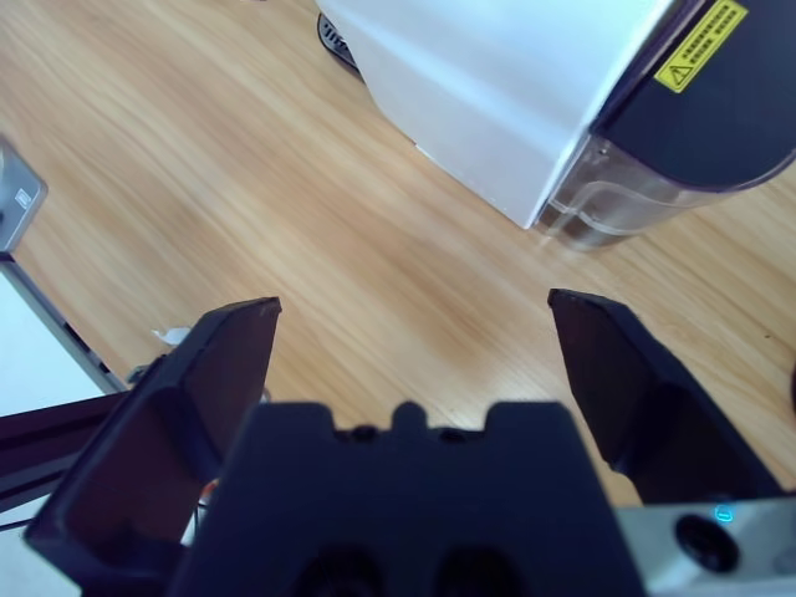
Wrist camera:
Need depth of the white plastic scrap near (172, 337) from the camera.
The distance from the camera to the white plastic scrap near (172, 337) comes out to 14.8 in.
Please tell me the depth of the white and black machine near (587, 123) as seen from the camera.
The scene depth at the white and black machine near (587, 123) is 5.9 in.
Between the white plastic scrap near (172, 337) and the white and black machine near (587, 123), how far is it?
Straight-line distance, the white and black machine near (587, 123) to the white plastic scrap near (172, 337): 15.7 in.
